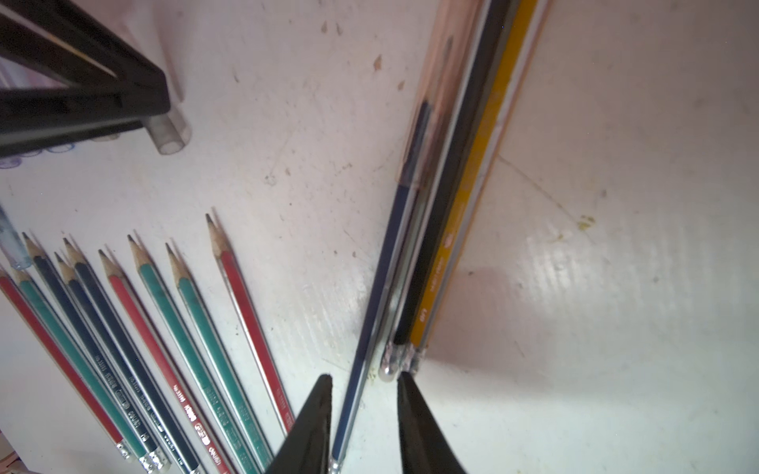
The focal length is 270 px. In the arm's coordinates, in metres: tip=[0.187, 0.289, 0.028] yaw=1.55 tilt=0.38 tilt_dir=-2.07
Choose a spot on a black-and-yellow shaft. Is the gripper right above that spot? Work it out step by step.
Black-and-yellow shaft: pixel (448, 246)
Where the gripper would land: (381, 358)
Offset right in the picture: about 0.022 m
Offset up in the picture: about 0.048 m
Picture right, in the arm's axes = (cos(yaw), sin(yaw)) = (cos(1.55), sin(1.55)) = (0.021, 1.000)
Picture up, in the arm's axes = (-sin(yaw), cos(yaw)) = (-1.000, 0.021)
Move = offset right * picture right + offset up * picture up = 0.022 * (0.021, 1.000) + 0.048 * (-1.000, 0.021) = (-0.048, 0.023) m
Goal = tip + move = (0.187, 0.289) + (-0.048, 0.023) = (0.139, 0.312) m
Distance to move = sqrt((-0.048)^2 + 0.023^2) = 0.053 m
Lined up (within 0.02 m)? 0.053 >= 0.02, so no
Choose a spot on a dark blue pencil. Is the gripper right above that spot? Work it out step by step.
Dark blue pencil: pixel (374, 308)
Where the gripper would land: (381, 358)
Offset right in the picture: about -0.003 m
Offset up in the picture: about 0.021 m
Picture right, in the arm's axes = (cos(yaw), sin(yaw)) = (cos(1.55), sin(1.55)) = (0.021, 1.000)
Picture up, in the arm's axes = (-sin(yaw), cos(yaw)) = (-1.000, 0.021)
Move = offset right * picture right + offset up * picture up = -0.003 * (0.021, 1.000) + 0.021 * (-1.000, 0.021) = (-0.021, -0.003) m
Goal = tip + move = (0.187, 0.289) + (-0.021, -0.003) = (0.166, 0.286) m
Distance to move = sqrt((-0.021)^2 + (-0.003)^2) = 0.021 m
Lined up (within 0.02 m)? 0.021 >= 0.02, so no
